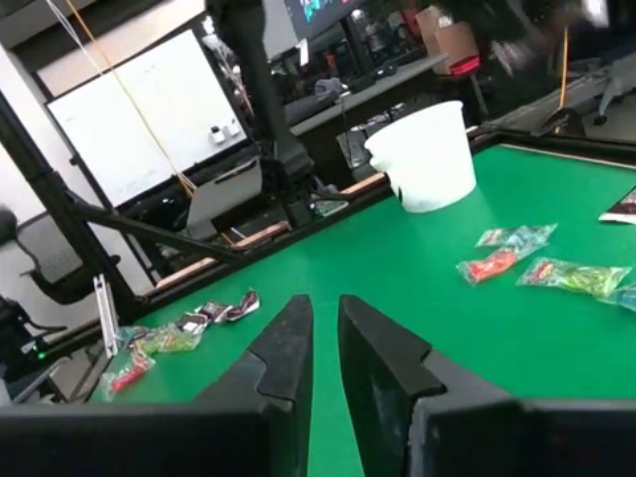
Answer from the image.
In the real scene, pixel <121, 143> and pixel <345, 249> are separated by 10.4 ft, point to point.
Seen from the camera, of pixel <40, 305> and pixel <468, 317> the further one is pixel <40, 305>.
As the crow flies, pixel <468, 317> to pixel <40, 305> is 12.2 ft.
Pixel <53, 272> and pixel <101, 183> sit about 2.6 ft from each other.
